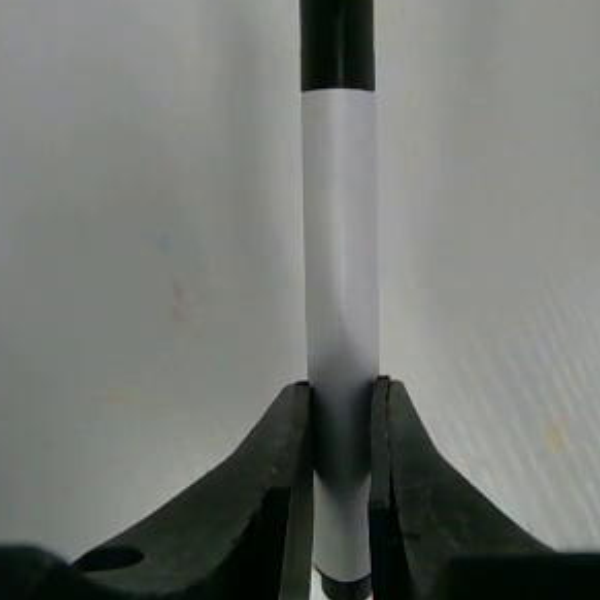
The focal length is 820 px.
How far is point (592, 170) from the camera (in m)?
0.216
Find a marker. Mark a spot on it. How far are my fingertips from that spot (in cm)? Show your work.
Where the fingertips would meet: at (346, 400), depth ≈ 14.9 cm
Marker: at (341, 225), depth ≈ 13.8 cm
Forward = object depth − fingertip depth = 13.8 − 14.9 = -1.1 cm
Right of the fingertips ≈ -0.1 cm
Down from the fingertips ≈ -3.1 cm
Total distance = √(forward² + right² + down²) = √((-1.1)² + (-0.1)² + (-3.1)²) = 3.3 cm
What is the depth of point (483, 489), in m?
0.222
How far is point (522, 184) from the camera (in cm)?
21.8
